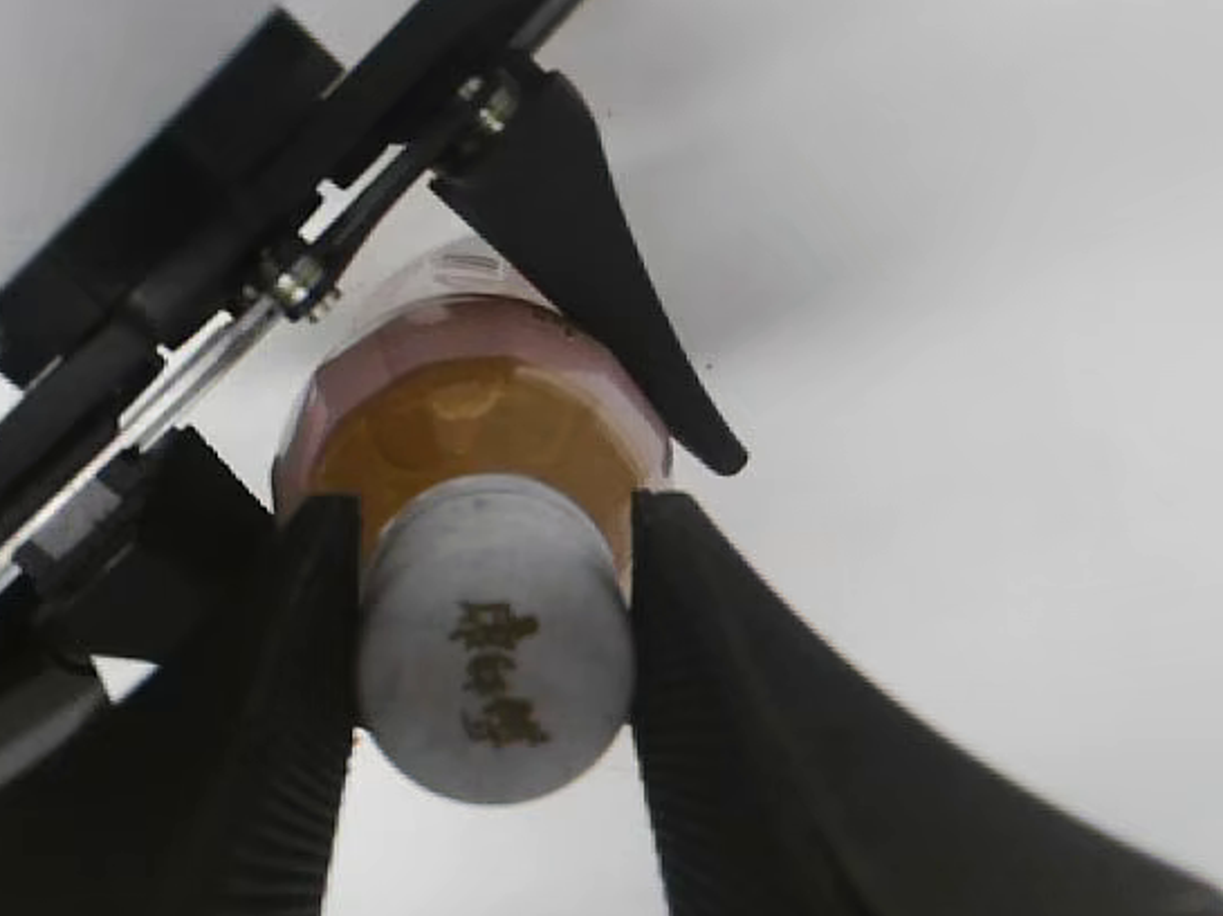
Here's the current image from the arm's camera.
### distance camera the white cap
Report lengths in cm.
10.7

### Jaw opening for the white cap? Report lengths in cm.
2.6

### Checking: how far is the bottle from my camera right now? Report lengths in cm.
14.3

